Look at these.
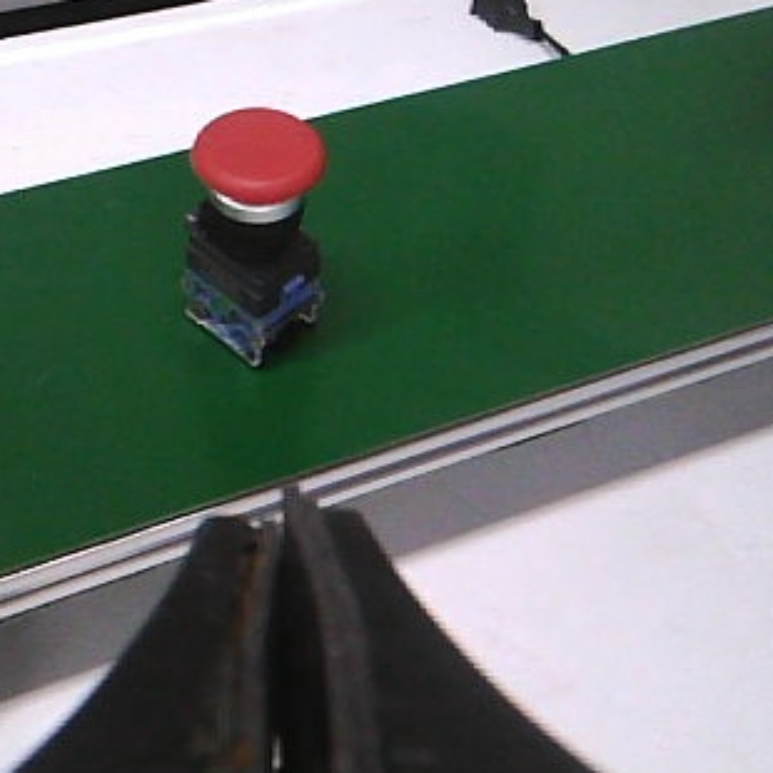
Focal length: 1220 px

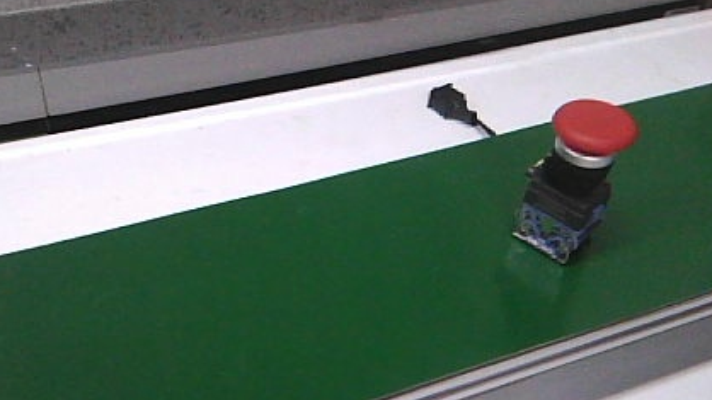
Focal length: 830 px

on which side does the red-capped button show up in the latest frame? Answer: Right
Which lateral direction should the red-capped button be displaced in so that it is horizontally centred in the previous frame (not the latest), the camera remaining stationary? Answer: Right
